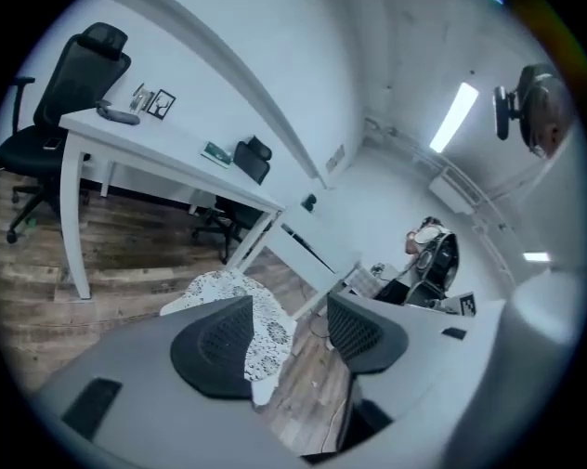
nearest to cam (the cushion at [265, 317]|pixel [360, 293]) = the cushion at [265, 317]
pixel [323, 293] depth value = 558 mm
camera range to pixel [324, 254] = 555 mm
